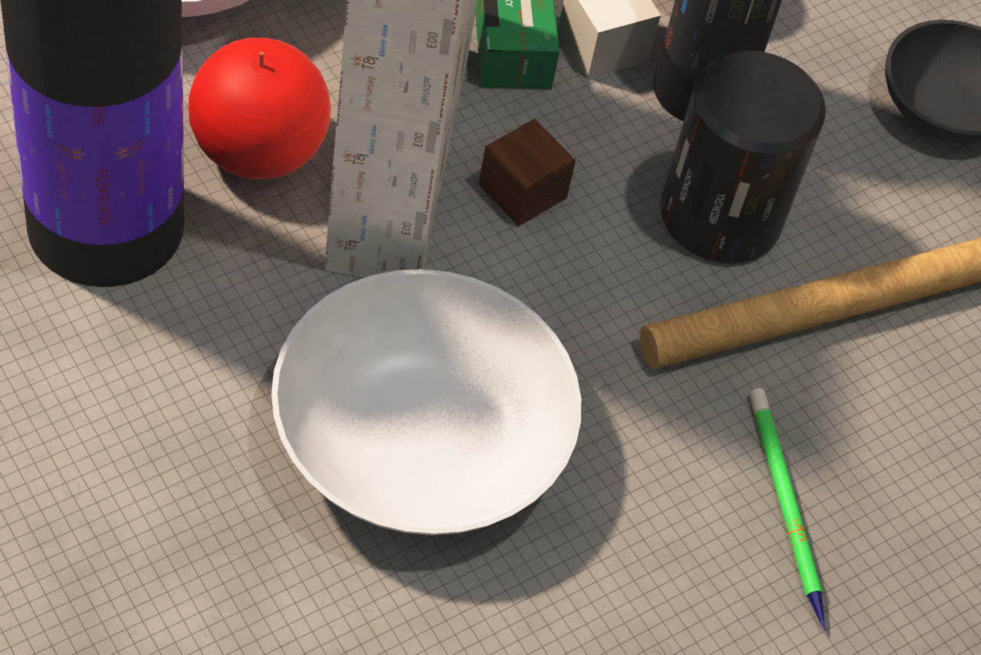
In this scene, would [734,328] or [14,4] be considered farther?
[734,328]

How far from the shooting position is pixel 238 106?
1151mm

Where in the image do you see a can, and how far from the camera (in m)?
[741,156], 1.129 m

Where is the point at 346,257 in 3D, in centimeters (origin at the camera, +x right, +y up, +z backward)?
(-8.1, 3.9, -116.3)

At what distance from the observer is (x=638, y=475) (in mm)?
1126

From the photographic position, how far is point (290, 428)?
3.555ft

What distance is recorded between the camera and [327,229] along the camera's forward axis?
114.5 cm

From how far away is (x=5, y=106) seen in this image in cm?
121.7

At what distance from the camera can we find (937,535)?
112.6cm

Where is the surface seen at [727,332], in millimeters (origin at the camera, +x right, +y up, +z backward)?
(132, -3, -1159)

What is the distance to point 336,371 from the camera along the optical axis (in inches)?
44.34

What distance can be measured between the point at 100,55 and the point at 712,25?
14.87 inches

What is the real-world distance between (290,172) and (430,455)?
19.4 centimetres

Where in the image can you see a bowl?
[938, 78]

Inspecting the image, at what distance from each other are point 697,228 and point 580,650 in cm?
26.7

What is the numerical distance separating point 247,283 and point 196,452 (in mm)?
113

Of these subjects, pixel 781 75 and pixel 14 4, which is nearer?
pixel 14 4

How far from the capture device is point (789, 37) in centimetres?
132.0

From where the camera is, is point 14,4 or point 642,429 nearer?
point 14,4
